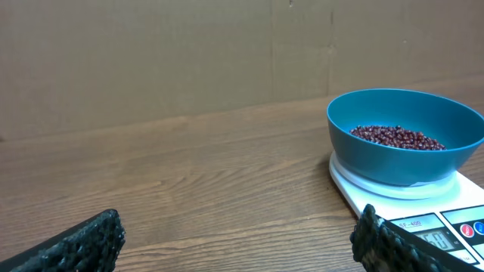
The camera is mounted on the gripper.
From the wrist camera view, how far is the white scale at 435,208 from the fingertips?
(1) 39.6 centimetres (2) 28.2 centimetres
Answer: 2
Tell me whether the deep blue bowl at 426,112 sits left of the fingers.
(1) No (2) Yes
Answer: 1
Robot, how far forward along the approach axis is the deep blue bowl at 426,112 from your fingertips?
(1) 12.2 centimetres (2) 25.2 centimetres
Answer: 2
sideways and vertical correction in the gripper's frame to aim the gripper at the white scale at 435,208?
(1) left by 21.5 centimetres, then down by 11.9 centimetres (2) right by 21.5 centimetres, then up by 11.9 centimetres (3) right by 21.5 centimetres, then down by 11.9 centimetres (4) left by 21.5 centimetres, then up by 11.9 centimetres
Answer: 3
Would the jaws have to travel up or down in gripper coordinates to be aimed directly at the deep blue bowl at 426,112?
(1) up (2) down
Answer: 2
